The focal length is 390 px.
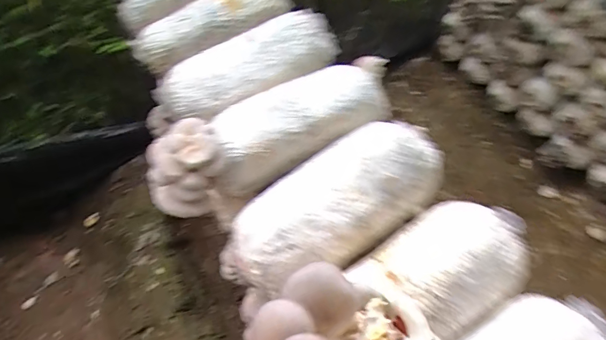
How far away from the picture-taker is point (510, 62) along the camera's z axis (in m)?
1.611

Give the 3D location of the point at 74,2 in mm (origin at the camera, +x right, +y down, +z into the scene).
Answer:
(-744, -547, 1282)

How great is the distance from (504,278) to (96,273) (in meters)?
1.346

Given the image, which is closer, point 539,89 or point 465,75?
point 539,89

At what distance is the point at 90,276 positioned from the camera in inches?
54.99

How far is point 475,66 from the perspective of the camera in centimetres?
179.8

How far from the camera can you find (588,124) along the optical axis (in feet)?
4.727

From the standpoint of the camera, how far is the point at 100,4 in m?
1.168

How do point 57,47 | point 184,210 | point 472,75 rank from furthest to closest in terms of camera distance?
point 472,75 > point 57,47 > point 184,210

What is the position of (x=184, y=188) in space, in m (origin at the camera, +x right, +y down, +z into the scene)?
(-0.180, 0.029, 0.601)

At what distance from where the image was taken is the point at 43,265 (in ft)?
4.665

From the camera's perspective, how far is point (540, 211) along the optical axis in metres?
1.526

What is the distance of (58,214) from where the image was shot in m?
1.654

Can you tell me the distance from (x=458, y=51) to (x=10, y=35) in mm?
1787

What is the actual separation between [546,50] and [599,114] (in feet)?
0.977

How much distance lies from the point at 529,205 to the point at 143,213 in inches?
58.12

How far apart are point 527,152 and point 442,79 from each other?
20.92 inches

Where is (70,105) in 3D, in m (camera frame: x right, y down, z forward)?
(-0.875, -0.243, 1.480)

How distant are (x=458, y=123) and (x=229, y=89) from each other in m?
1.289

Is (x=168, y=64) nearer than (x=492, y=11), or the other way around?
(x=168, y=64)

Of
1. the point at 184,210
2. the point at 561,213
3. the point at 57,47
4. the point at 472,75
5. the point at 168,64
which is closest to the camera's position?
the point at 184,210

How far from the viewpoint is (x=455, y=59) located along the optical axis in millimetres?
1902

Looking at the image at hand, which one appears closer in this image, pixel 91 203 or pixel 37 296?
pixel 37 296
